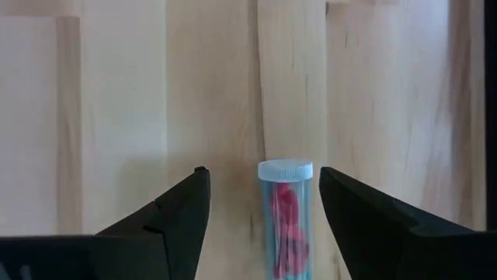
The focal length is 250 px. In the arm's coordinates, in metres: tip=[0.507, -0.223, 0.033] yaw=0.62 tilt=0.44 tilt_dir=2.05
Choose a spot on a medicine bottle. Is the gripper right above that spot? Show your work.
Medicine bottle: at (285, 222)
Where the gripper would land: (266, 177)
Error right in the picture ≈ 0.009 m
Error up in the picture ≈ -0.021 m
Picture right, in the arm's axes = (cos(yaw), sin(yaw)) = (cos(0.62), sin(0.62)) = (0.814, 0.581)
Picture up, in the arm's axes = (-sin(yaw), cos(yaw)) = (-0.581, 0.814)
Move = error right * picture right + error up * picture up = 0.009 * (0.814, 0.581) + (-0.021) * (-0.581, 0.814) = (0.020, -0.012) m
New position = tip + move = (0.507, -0.223) + (0.020, -0.012) = (0.527, -0.235) m
Length of the move = sqrt(0.020^2 + (-0.012)^2) = 0.023 m
Lined up (within 0.02 m)? 0.023 >= 0.02, so no
